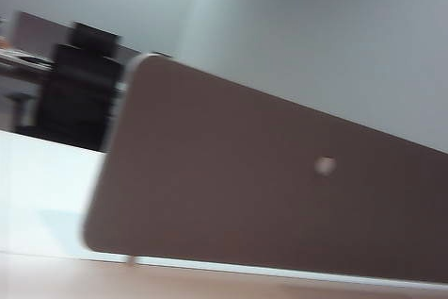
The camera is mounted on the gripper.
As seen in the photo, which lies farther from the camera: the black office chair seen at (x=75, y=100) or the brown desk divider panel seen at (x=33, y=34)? Checking the black office chair seen at (x=75, y=100) against the brown desk divider panel seen at (x=33, y=34), the farther from the camera turns out to be the brown desk divider panel.
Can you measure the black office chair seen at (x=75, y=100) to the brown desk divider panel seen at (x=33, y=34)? The straight-line distance between the black office chair seen at (x=75, y=100) and the brown desk divider panel seen at (x=33, y=34) is 143.0 cm.
